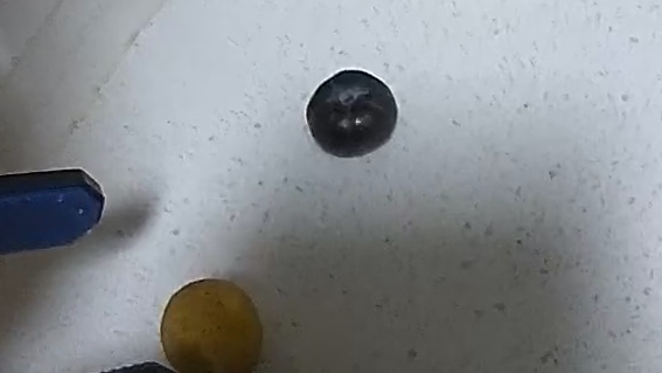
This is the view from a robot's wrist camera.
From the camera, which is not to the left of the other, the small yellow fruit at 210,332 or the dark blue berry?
the dark blue berry
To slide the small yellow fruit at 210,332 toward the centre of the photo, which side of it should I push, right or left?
left
